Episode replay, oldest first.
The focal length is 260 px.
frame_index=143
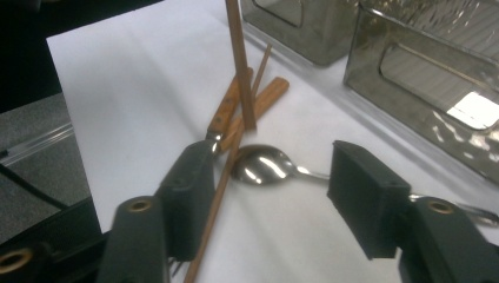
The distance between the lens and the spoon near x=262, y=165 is 19.9 centimetres.
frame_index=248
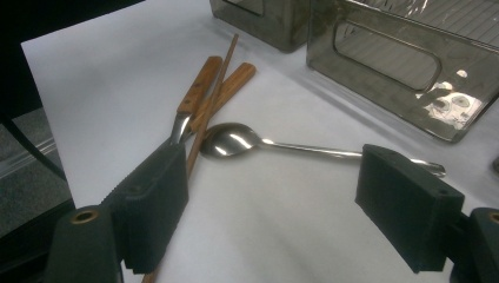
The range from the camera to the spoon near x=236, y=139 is 20.9 centimetres.
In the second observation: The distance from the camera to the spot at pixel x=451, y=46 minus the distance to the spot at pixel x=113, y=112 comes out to -10.1 centimetres.
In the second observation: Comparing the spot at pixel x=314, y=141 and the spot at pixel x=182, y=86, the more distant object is the spot at pixel x=182, y=86.
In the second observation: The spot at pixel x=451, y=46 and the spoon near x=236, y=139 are 15.3 centimetres apart.
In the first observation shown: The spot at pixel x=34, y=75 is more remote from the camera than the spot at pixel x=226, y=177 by 82.9 centimetres.
